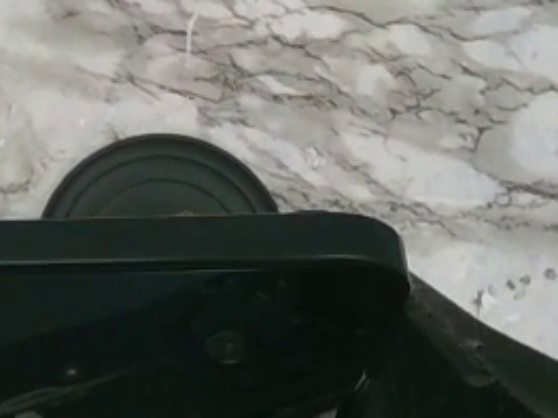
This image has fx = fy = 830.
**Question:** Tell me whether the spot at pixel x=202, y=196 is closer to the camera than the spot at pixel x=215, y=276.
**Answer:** no

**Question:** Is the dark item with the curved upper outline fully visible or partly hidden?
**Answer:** Partly hidden

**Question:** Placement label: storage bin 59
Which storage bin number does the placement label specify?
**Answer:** The placement label specifies storage bin 59.

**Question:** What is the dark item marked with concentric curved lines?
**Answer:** A round black disc, possibly a base or lid

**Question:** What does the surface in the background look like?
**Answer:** The surface has a white and grey marble pattern with dark veins.

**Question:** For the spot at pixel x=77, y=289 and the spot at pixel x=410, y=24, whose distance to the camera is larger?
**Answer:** Looks like the spot at pixel x=410, y=24.

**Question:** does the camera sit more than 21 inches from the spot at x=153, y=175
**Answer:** no

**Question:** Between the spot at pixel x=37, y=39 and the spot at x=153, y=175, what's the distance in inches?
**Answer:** It's about 3.3 inches.

